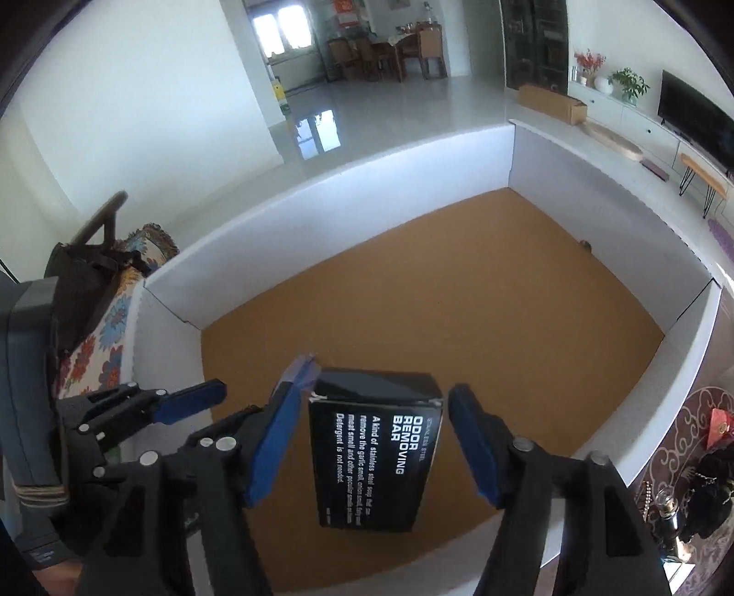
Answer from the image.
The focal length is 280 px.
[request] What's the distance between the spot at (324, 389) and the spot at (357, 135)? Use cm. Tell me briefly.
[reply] distance from the spot at (324, 389) to the spot at (357, 135) is roughly 220.4 centimetres
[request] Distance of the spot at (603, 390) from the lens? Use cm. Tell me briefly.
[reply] The z-distance from the camera to the spot at (603, 390) is 16.3 centimetres.
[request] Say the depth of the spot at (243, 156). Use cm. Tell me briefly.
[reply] The spot at (243, 156) lies at roughly 143.3 centimetres from the camera.
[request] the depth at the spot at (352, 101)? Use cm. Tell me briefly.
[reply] The distance between the lens and the spot at (352, 101) is 249.7 centimetres.
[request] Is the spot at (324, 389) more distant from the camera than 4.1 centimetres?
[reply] yes
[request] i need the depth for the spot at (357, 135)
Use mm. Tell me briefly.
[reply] The spot at (357, 135) lies at roughly 1814 millimetres from the camera.
